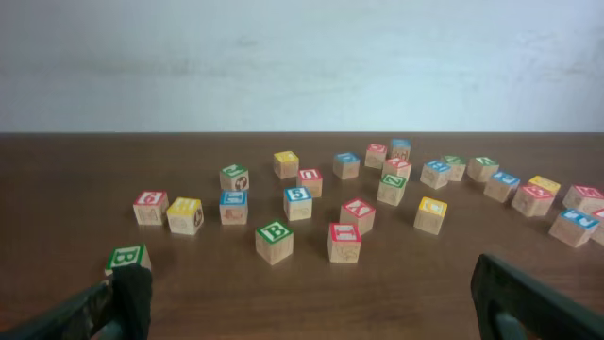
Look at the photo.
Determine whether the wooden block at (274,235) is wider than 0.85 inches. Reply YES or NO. YES.
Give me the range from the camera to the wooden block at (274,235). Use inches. 12.5 inches.
